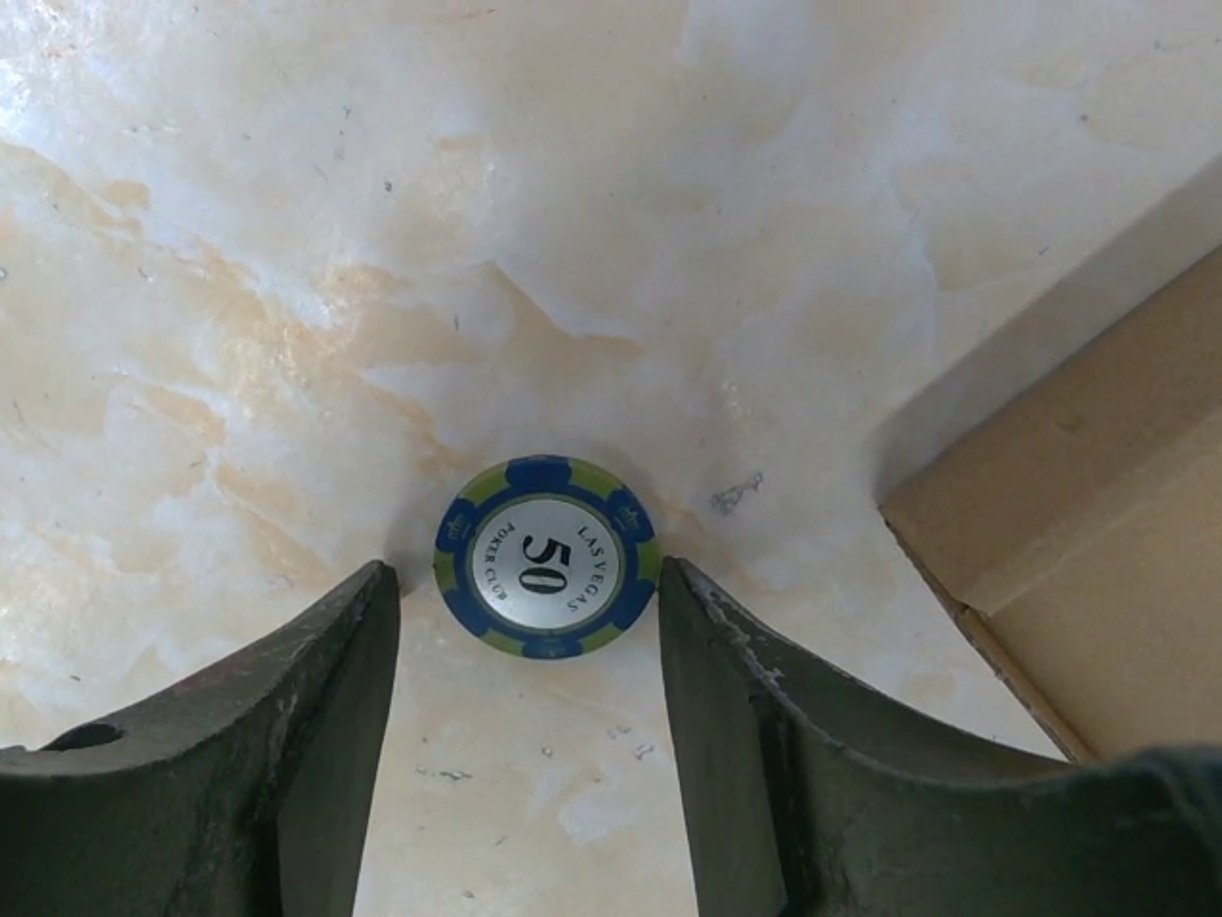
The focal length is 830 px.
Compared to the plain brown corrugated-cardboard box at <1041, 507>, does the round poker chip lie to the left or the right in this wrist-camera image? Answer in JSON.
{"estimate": "left"}

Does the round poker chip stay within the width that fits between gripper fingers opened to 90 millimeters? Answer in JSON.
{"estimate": true}

